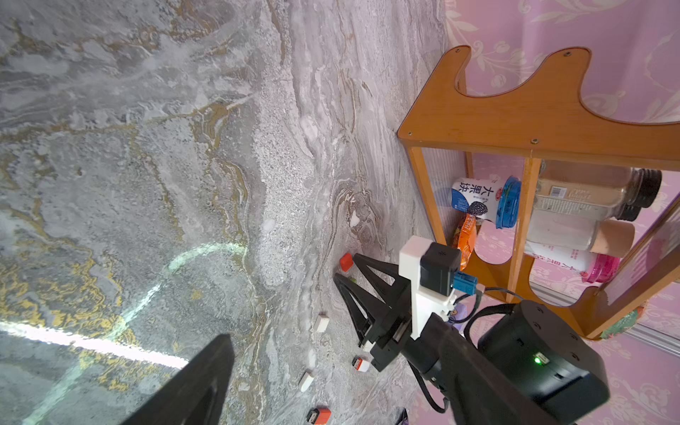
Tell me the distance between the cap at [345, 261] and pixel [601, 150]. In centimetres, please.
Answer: 26.4
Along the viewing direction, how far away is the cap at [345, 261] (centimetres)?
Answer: 31.2
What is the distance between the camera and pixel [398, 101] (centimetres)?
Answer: 31.9
